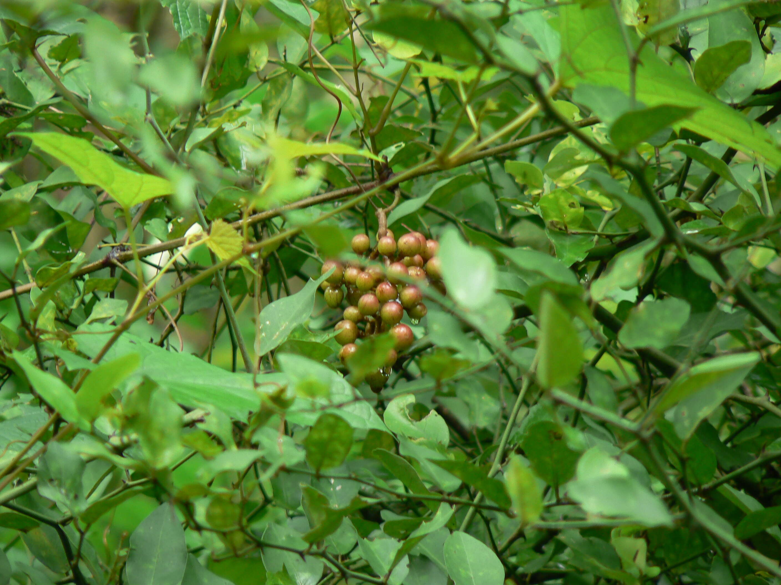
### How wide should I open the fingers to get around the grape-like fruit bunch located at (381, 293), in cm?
That'd be about 6.6 cm.

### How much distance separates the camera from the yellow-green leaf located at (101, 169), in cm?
Maybe 41.8 cm.

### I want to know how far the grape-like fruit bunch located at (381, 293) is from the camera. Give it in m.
Roughly 0.573 m from the viewpoint.

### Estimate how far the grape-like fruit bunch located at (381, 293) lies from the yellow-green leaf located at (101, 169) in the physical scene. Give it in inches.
That's roughly 8.0 in.

